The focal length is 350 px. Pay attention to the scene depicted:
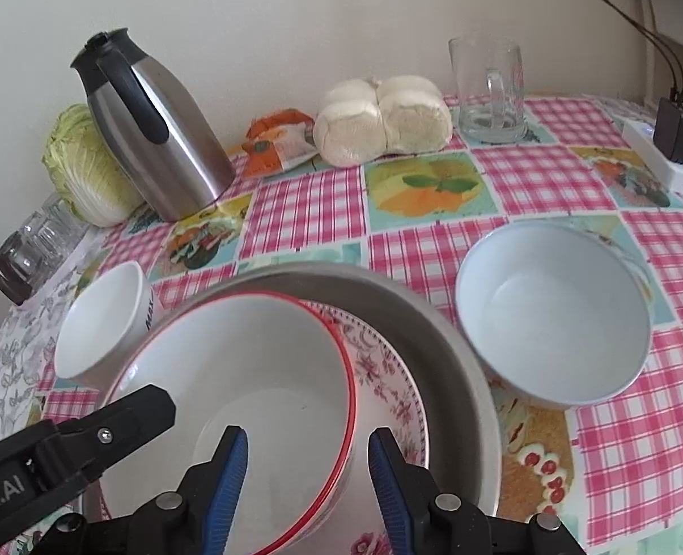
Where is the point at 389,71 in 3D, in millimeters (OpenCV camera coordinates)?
(80, -323, 469)

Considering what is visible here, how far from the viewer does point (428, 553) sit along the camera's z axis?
5.6cm

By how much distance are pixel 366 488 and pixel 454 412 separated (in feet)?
0.17

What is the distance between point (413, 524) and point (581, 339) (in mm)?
156

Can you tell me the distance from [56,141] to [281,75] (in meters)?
0.34

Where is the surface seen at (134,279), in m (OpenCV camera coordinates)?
(-0.175, -0.005, 0.261)

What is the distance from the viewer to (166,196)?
0.39 m

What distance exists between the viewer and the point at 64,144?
1.116 feet

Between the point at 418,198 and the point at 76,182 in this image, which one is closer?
the point at 418,198

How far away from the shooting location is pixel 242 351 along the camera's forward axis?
6.23 inches

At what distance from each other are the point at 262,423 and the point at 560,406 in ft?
0.47

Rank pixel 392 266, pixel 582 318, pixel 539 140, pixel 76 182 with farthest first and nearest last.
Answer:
pixel 76 182 > pixel 539 140 > pixel 392 266 > pixel 582 318

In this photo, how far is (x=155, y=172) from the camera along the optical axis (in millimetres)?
365

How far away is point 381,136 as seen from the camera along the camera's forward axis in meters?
0.34

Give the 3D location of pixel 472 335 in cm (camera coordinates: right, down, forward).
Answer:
(6.1, 2.5, 15.1)

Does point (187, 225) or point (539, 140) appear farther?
point (187, 225)

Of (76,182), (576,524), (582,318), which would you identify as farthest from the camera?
(76,182)

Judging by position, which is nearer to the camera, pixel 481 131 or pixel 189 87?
pixel 481 131

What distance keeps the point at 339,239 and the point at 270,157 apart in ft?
0.51

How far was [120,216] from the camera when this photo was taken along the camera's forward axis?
457 mm

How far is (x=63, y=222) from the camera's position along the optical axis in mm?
461

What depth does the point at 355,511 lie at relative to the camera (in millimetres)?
125

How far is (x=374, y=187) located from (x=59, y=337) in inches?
12.81
